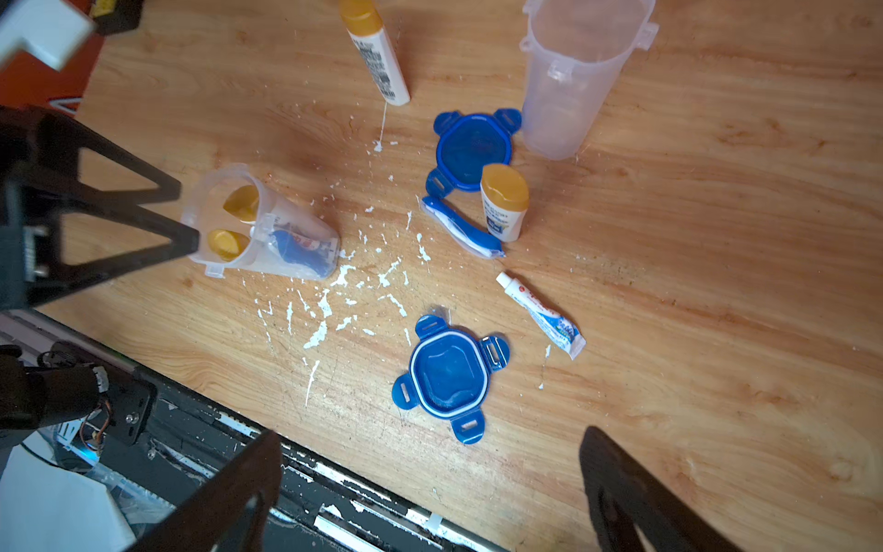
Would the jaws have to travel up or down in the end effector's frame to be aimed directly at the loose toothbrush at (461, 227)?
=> down
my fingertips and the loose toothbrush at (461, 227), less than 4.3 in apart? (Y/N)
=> N
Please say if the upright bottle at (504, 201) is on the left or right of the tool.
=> right
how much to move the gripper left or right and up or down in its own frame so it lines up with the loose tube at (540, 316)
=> right: 10.4 cm, down: 8.6 cm
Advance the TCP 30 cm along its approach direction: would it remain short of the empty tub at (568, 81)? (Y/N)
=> N
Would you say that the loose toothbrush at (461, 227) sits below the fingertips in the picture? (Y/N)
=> N
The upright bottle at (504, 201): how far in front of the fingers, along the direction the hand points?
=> 16.4 cm
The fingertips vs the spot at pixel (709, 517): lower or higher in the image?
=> higher
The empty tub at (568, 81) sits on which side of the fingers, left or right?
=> right
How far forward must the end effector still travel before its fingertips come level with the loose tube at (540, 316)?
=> 19.0 cm
